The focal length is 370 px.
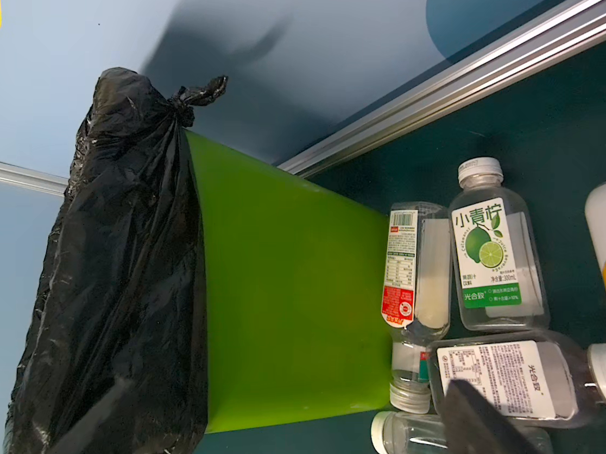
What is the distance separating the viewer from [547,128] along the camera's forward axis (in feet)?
1.229

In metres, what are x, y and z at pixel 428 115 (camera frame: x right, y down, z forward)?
(0.137, -0.117, 0.406)

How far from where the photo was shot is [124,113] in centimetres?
27.6

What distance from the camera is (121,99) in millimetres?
275

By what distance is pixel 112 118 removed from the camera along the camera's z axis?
26.9 centimetres

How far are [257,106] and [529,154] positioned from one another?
12.99 inches

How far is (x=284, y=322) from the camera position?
0.350 meters

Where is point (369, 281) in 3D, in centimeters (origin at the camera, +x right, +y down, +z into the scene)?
(7.8, 5.8, 44.8)

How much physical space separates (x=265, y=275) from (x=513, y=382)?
8.81 inches

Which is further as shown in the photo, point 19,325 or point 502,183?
point 19,325

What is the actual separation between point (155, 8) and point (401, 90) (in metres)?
0.297

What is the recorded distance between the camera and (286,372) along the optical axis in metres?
0.340

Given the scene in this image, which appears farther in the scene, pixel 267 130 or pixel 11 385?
pixel 11 385

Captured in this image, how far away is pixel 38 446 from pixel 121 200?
0.143 m

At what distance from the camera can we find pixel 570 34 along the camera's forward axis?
0.292 meters

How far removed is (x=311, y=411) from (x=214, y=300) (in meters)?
0.146

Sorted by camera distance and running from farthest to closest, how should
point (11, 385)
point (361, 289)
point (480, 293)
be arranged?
point (11, 385) > point (361, 289) > point (480, 293)

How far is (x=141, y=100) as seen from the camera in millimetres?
285

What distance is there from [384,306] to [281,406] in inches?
5.99

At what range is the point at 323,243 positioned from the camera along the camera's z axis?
0.415m

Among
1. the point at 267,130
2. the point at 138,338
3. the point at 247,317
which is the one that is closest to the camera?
the point at 138,338

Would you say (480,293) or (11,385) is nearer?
(480,293)

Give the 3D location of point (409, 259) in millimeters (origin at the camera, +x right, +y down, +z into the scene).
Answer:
(112, 30, 401)
